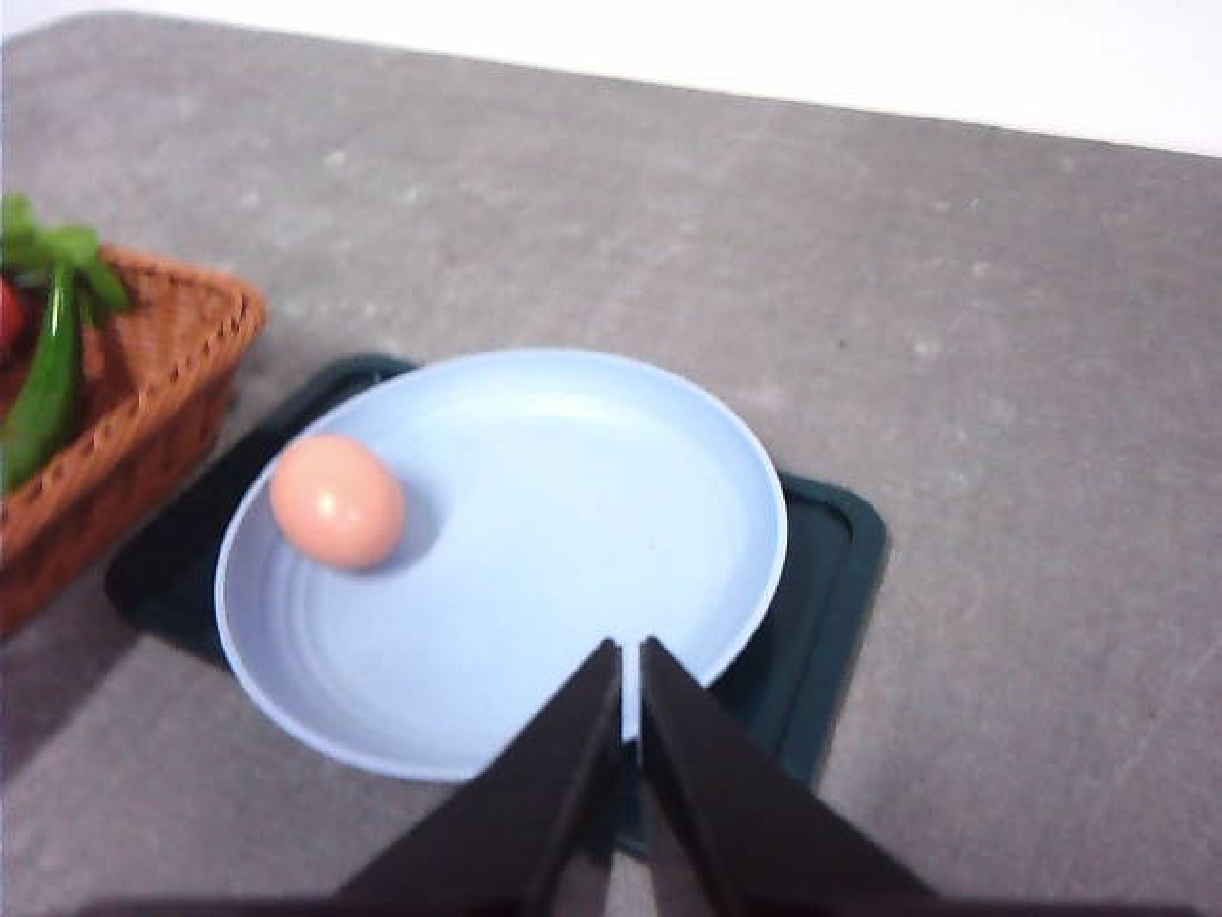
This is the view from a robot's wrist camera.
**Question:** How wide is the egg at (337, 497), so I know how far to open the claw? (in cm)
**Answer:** 4.9 centimetres

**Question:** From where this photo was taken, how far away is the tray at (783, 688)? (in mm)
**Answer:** 287 millimetres

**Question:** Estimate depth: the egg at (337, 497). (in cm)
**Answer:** 29.9 centimetres

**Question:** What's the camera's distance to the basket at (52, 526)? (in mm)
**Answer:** 301 millimetres

